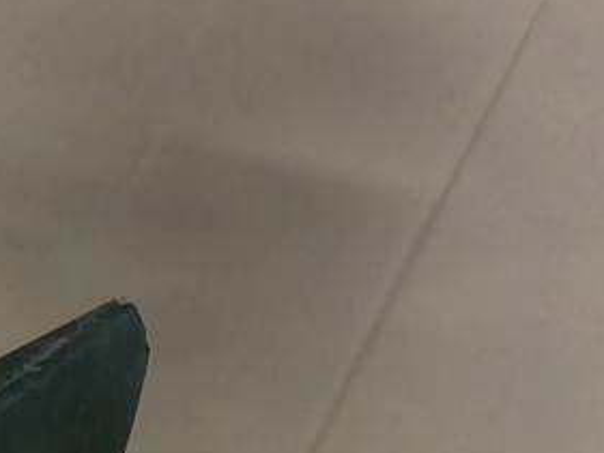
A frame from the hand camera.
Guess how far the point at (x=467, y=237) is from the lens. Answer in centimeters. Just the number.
21

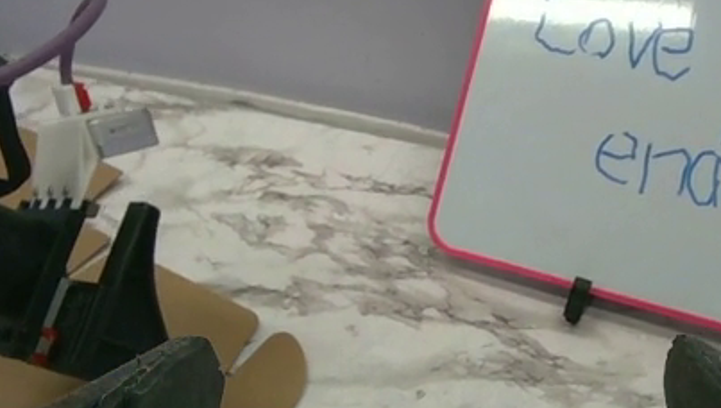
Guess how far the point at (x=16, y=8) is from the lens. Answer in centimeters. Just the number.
97

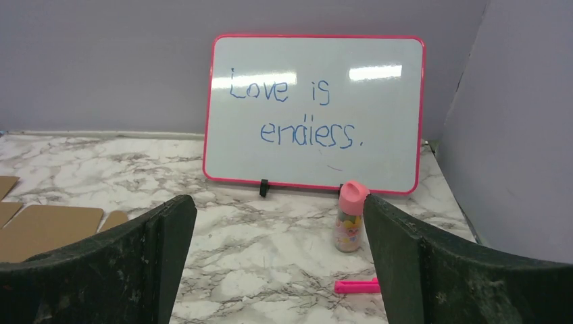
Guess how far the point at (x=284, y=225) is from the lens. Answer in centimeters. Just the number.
53

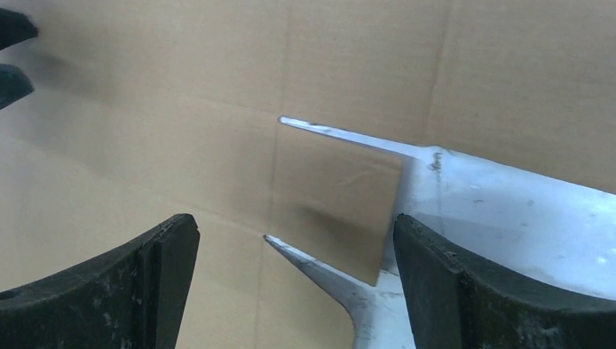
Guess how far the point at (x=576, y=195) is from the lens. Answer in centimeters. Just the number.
12

